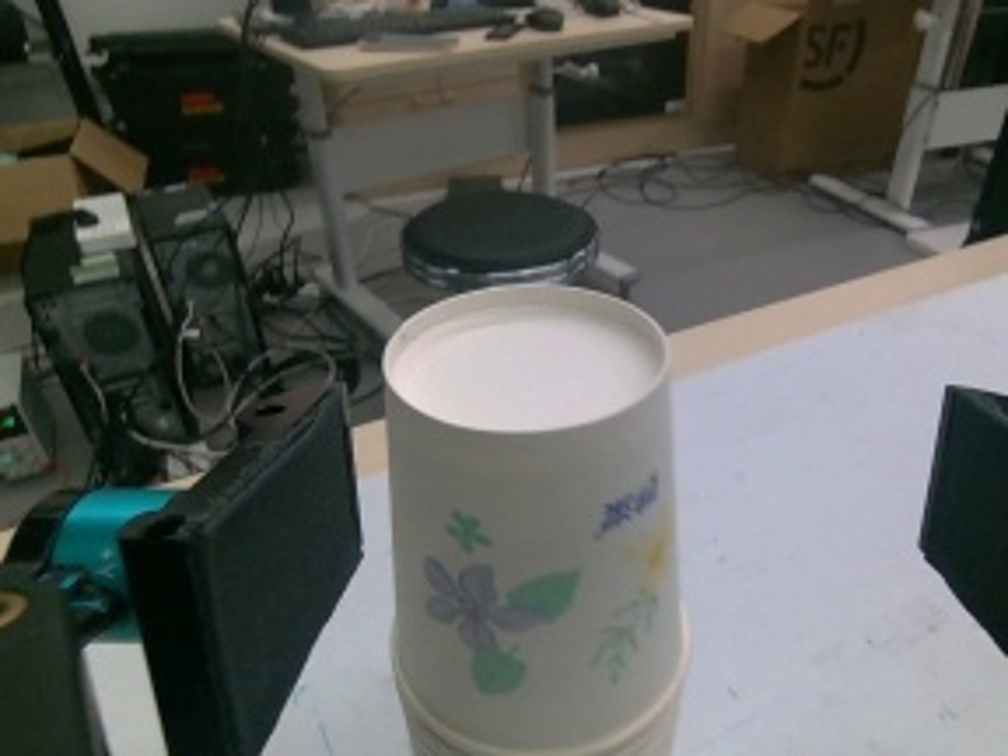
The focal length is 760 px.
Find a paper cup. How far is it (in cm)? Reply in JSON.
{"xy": [540, 638], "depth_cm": 14.3}
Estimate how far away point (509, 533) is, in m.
0.130
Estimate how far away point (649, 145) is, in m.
2.837
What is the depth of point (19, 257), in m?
2.124
